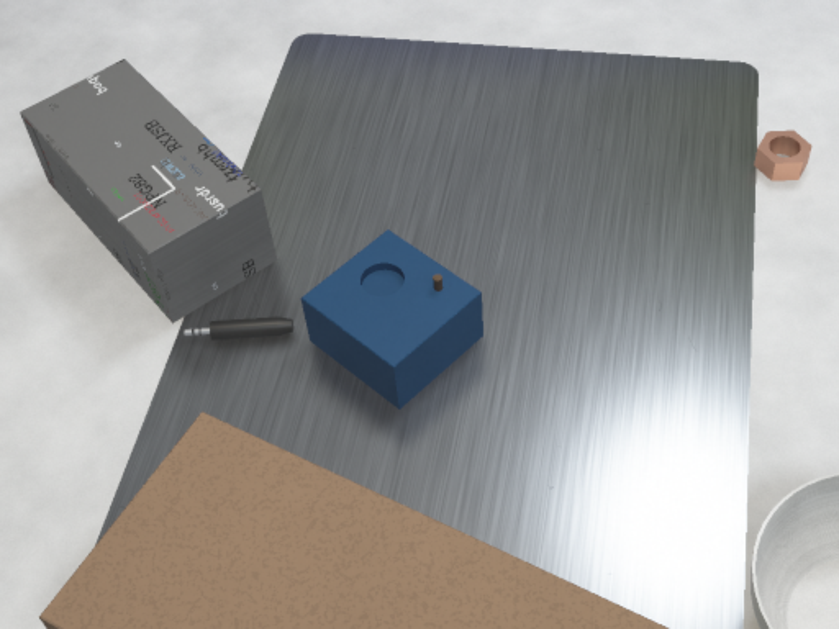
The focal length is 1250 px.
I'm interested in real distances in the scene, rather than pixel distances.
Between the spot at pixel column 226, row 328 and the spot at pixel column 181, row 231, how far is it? 2 inches
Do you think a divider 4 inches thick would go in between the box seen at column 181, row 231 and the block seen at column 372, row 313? Nope
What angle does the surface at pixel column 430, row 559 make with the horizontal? 0°
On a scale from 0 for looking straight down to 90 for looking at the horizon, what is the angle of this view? 39°
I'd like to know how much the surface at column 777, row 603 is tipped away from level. 45°
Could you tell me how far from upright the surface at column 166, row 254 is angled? 1°
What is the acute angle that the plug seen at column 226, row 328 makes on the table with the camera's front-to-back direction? 87°
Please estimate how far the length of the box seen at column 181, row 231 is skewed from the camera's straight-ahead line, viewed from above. 34°
